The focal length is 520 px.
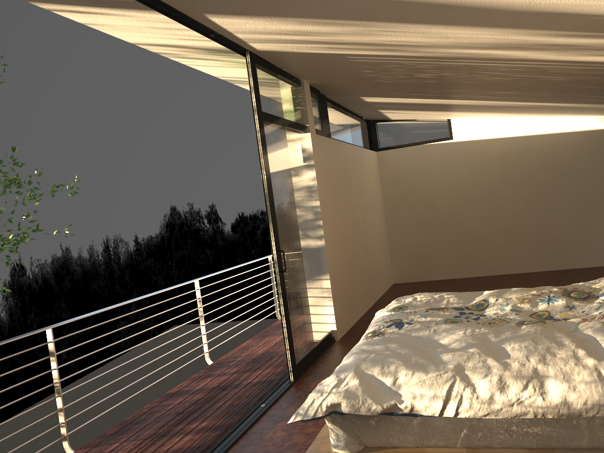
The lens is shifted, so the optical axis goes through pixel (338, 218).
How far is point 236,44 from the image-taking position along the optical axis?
3645mm

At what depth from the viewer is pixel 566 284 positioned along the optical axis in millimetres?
6112

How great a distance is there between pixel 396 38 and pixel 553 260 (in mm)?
4838

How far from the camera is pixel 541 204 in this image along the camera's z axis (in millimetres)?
7133

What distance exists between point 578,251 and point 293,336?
15.5ft

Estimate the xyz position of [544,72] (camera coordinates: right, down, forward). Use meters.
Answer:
(1.72, -1.22, 4.35)

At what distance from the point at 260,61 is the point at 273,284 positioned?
10.1 feet

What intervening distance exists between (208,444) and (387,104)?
4.43 metres

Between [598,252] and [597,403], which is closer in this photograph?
[597,403]

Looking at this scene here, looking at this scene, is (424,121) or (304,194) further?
(424,121)

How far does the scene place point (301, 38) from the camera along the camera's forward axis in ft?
11.3

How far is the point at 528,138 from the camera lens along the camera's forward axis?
7.12 m

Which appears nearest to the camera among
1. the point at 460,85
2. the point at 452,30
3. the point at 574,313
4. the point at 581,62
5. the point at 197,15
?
the point at 574,313

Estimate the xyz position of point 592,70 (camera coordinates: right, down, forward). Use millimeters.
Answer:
(2061, -1202, 4228)

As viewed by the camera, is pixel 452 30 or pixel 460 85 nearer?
pixel 452 30

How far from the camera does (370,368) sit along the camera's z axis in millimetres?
2196

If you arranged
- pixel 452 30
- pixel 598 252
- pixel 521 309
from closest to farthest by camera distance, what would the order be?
pixel 521 309 < pixel 452 30 < pixel 598 252

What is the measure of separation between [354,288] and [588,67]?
309cm

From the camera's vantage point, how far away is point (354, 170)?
629cm

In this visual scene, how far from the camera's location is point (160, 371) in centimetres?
3038

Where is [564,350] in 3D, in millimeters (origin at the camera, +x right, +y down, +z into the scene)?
(882, 516, 2039)

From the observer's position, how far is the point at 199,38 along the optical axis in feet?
11.6

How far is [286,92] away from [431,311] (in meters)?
2.41
